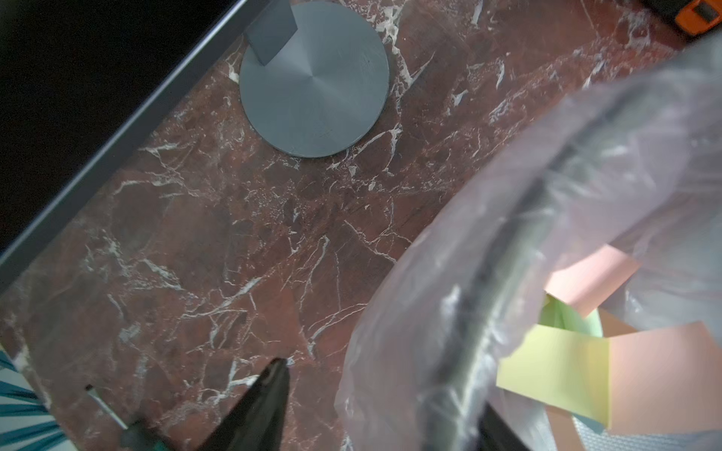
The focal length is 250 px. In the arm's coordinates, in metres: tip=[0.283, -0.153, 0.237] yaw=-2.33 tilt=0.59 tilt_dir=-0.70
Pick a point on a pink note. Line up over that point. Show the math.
Pink note: at (583, 284)
Where the gripper would land: (368, 288)
Error right in the image: about 0.165 m
Error up in the image: about 0.017 m
Image right, in the arm's axes = (cos(yaw), sin(yaw)) = (cos(-2.33), sin(-2.33)) = (-0.688, -0.725)
Image up, in the arm's axes = (-sin(yaw), cos(yaw)) = (0.725, -0.688)
Move = error right * image right + error up * image up = 0.165 * (-0.688, -0.725) + 0.017 * (0.725, -0.688) = (-0.101, -0.131) m
New position = tip + move = (0.283, -0.153) + (-0.101, -0.131) = (0.182, -0.284) m
Length of the move = sqrt((-0.101)^2 + (-0.131)^2) = 0.165 m
Already lined up (within 0.02 m)? 0.165 >= 0.02, so no
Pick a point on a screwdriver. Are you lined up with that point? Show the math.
Screwdriver: at (134, 431)
Where the gripper would land: (368, 288)
Error right in the image: about -0.286 m
Error up in the image: about -0.158 m
Image right, in the arm's axes = (cos(yaw), sin(yaw)) = (cos(-2.33), sin(-2.33)) = (-0.688, -0.725)
Image up, in the arm's axes = (-sin(yaw), cos(yaw)) = (0.725, -0.688)
Move = error right * image right + error up * image up = -0.286 * (-0.688, -0.725) + (-0.158) * (0.725, -0.688) = (0.082, 0.316) m
New position = tip + move = (0.283, -0.153) + (0.082, 0.316) = (0.365, 0.163) m
Length of the move = sqrt(0.082^2 + 0.316^2) = 0.326 m
Lined up (within 0.02 m)? 0.326 >= 0.02, so no
